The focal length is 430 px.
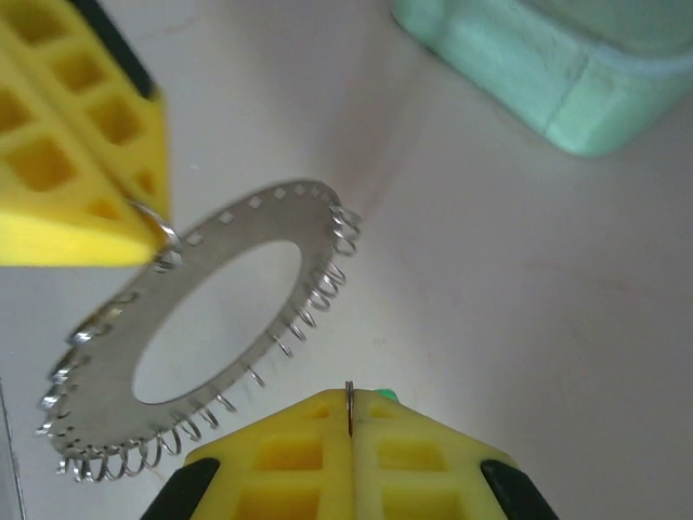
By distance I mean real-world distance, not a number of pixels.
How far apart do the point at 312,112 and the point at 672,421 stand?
334 millimetres

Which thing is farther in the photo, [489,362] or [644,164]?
[644,164]

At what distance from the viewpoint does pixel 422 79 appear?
373 millimetres

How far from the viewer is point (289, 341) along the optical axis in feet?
0.91

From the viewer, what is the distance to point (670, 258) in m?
0.30

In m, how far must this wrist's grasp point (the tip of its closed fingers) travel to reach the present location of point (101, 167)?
0.08

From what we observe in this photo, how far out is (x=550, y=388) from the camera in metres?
0.27

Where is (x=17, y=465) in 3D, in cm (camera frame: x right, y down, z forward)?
(-19.2, 12.1, 24.8)

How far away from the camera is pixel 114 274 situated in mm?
297

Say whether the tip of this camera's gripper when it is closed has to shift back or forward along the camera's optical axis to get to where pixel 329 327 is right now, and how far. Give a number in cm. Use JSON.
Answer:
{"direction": "forward", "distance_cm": 18.8}

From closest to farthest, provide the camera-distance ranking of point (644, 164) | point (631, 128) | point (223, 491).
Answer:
point (223, 491), point (631, 128), point (644, 164)

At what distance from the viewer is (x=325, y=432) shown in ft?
0.24

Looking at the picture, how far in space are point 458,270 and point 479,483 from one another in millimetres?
250

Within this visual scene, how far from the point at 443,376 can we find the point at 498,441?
0.160 feet

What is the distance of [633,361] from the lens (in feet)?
0.90

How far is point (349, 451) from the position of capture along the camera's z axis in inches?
2.62

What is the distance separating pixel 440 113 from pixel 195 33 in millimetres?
242

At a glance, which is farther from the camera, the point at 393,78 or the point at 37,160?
the point at 393,78

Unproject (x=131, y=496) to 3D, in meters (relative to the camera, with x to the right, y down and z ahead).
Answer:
(-0.122, 0.136, 0.241)

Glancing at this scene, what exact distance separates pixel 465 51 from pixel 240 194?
0.719 ft

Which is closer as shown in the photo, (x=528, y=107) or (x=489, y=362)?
(x=489, y=362)

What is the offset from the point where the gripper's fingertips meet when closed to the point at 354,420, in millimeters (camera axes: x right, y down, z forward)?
(0, -5, -18)

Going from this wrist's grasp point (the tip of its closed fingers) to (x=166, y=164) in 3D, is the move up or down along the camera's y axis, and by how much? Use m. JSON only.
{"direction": "up", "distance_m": 0.058}

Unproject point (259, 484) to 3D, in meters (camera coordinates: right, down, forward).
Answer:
(-0.012, 0.032, 0.059)

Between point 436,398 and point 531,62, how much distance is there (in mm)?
249

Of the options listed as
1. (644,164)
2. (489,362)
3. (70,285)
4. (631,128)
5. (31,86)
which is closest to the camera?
(31,86)

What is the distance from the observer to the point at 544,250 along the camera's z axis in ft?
1.00
